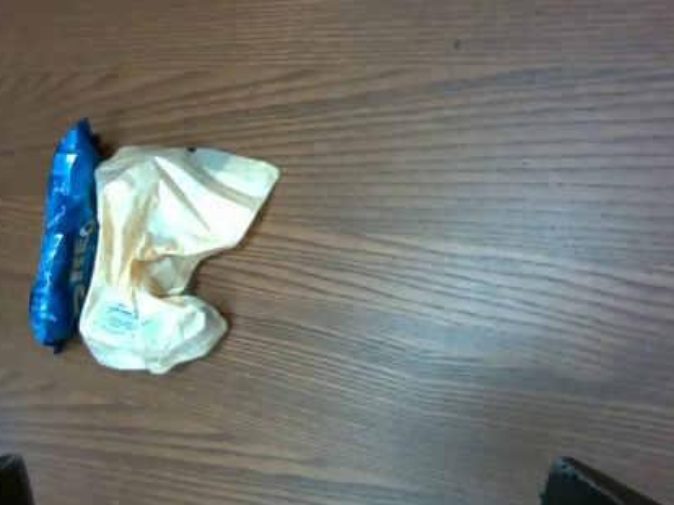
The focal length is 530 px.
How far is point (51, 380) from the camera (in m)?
0.472
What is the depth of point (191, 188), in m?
0.391
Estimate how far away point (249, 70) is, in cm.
41.9
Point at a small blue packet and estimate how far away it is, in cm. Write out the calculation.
Pixel: (69, 237)
Edges: (51, 345), (88, 122)
Apparent span = sqrt((88 - 51)^2 + (345 - 122)^2) = 226 px
Actual span ≈ 18.8 cm
Depth = focal length * actual span / apparent span = 530 * 18.8 / 226 = 44.1 cm
